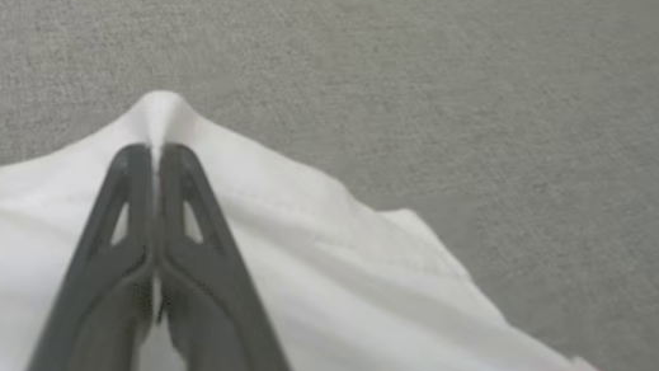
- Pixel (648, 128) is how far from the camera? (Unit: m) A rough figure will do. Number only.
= 0.25
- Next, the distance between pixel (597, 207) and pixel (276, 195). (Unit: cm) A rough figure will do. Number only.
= 11
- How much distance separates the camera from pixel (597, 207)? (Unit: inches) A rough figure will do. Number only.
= 8
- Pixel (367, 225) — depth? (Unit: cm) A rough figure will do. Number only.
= 15
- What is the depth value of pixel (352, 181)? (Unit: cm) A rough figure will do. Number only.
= 17
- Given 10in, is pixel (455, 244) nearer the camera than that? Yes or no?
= yes
